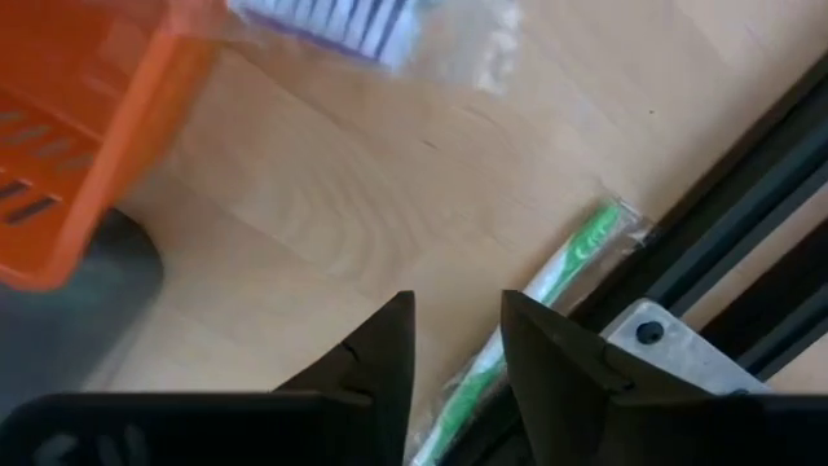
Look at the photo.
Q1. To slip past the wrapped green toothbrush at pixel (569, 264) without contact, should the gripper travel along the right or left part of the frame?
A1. left

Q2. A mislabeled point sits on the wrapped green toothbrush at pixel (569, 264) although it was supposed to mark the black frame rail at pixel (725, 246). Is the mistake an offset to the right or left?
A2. left

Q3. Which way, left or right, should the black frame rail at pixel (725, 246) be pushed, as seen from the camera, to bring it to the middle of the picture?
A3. left

